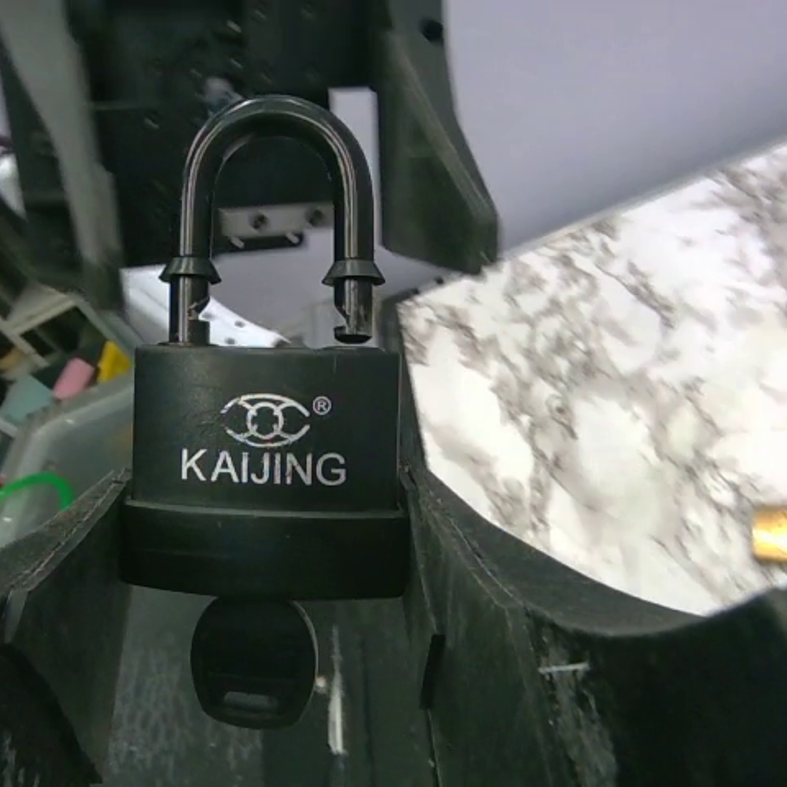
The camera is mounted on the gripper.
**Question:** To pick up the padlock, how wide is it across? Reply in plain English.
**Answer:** Roughly 4.5 centimeters.

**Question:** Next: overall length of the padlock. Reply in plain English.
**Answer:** Best guess, 10.1 centimeters.

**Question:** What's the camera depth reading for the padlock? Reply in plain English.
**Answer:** Roughly 12.0 centimeters.

